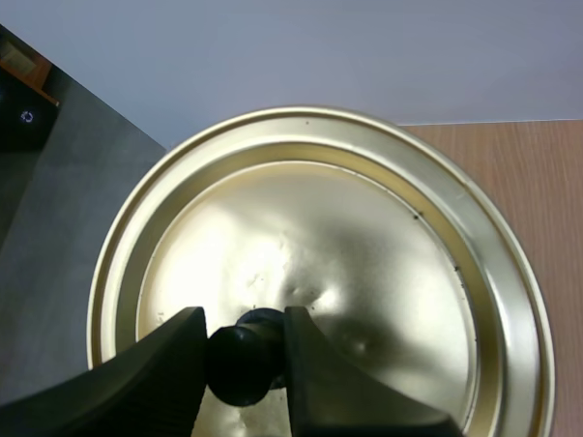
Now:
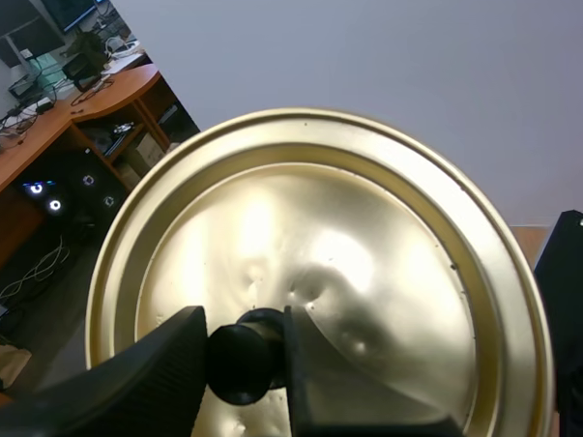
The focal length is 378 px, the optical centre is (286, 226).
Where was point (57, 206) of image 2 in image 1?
out of view
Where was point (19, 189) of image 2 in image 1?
out of view
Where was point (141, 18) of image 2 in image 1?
out of view
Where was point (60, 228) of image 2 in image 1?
out of view
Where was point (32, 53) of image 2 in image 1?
out of view
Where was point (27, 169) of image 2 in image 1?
out of view
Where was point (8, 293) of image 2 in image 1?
out of view
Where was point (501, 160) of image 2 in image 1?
[471, 29]
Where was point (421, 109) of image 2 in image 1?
out of view
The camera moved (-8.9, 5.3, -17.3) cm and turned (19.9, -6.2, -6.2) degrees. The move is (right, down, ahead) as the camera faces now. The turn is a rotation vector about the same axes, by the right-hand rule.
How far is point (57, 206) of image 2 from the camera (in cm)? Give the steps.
Same point in image 1: out of view, so can't triangulate
Depth by eye ≈ 212.1 cm
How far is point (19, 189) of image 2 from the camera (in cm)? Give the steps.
Same point in image 1: out of view, so can't triangulate
Depth by eye ≈ 204.1 cm
